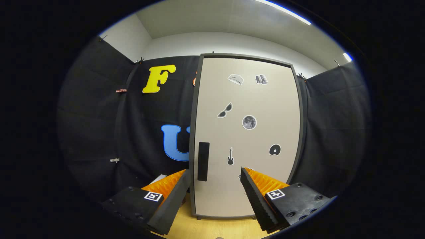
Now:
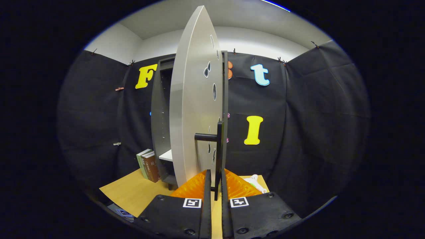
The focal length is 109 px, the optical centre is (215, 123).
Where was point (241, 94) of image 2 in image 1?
hidden
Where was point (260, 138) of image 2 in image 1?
hidden
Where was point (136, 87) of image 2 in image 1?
[143, 90]
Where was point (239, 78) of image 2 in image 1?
hidden
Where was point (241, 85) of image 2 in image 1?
hidden
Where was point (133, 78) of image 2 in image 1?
[140, 79]
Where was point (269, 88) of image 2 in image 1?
hidden
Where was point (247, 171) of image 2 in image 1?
hidden
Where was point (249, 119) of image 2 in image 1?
hidden
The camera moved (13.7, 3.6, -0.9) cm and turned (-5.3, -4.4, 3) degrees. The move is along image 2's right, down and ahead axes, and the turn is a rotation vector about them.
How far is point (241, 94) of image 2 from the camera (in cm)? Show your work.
In image 1: hidden, so can't triangulate
Depth ≈ 59.5 cm
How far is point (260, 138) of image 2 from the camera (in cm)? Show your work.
In image 1: hidden, so can't triangulate
Depth ≈ 62.2 cm
